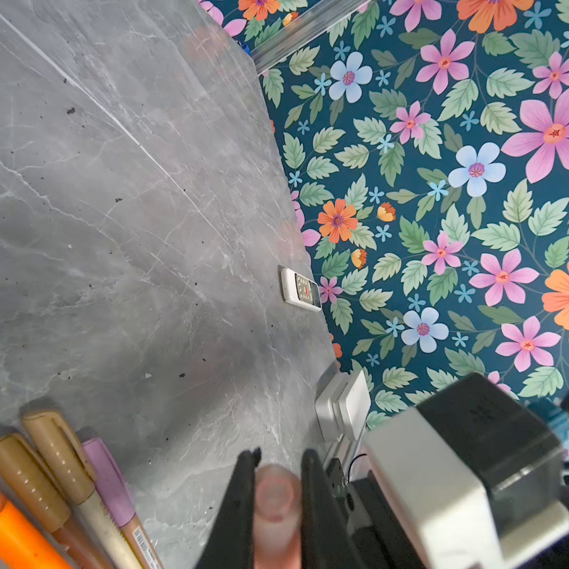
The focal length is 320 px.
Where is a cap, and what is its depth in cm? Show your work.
Location: (112, 484)
Edges: (88, 440), (129, 521)
Size in the image = √((129 - 88)² + (521 - 440)²) = 91 px
Physical size ≈ 5.9 cm
Depth = focal length × physical size / size in the image = 320 × 5.9 / 91 = 20.7 cm
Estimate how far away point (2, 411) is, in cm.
17.4
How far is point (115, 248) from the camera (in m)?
0.26
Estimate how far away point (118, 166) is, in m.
0.28
